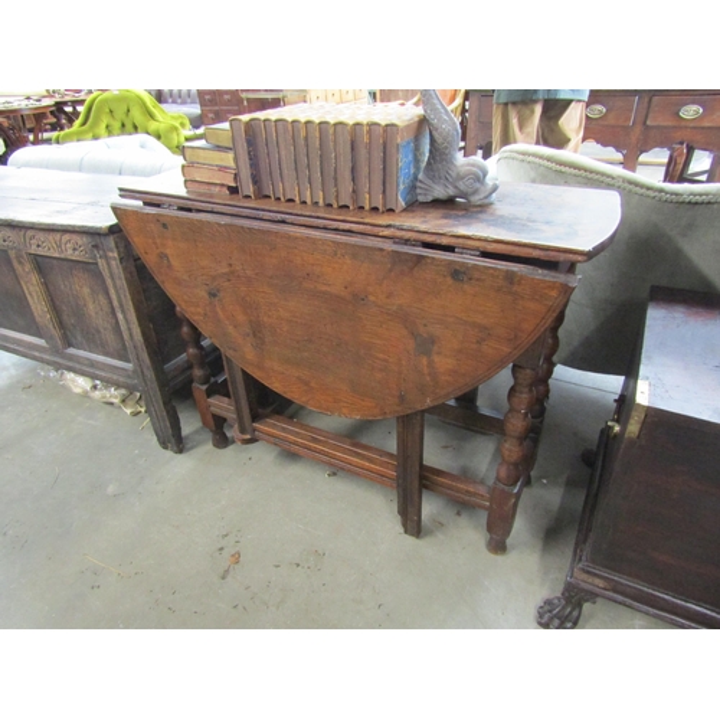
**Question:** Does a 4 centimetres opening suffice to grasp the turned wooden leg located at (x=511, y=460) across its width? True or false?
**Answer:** False.

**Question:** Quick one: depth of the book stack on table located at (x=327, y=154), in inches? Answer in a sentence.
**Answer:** Relative to the camera, the book stack on table located at (x=327, y=154) sits at a depth of 54.2 inches.

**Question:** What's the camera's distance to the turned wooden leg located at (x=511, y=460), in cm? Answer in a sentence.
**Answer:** In this image, the depth of the turned wooden leg located at (x=511, y=460) is roughly 152.0 centimetres.

